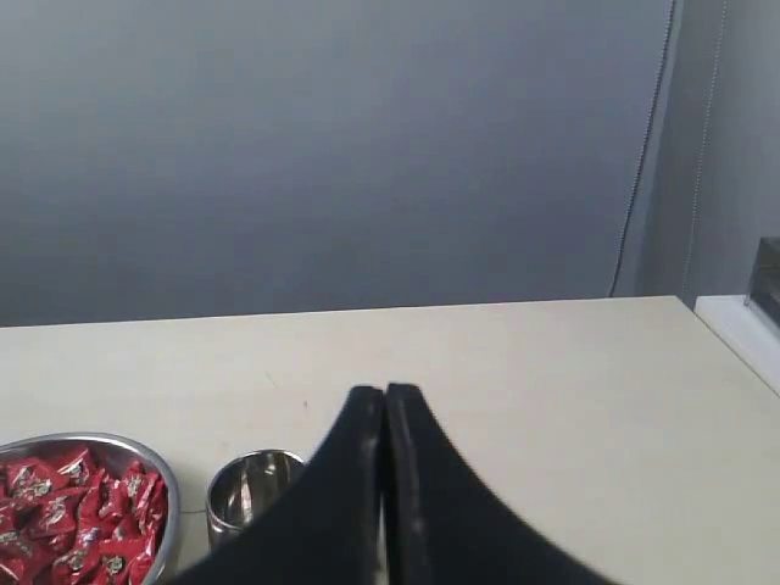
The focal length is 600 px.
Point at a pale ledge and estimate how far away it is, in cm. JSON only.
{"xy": [744, 335], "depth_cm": 63.3}
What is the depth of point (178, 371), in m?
0.640
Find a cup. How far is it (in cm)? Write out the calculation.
Location: (246, 491)
Opposite edges: (207, 520), (287, 452)
Size in the image = √((287 − 207)² + (520 − 452)²) = 105 px
Physical size ≈ 6.5 cm
Depth = focal length × physical size ÷ size in the image = 600 × 6.5 ÷ 105 = 37.1 cm
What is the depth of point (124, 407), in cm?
58.8
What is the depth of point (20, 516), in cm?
44.1
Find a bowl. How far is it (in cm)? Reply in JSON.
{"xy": [148, 458], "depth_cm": 46.7}
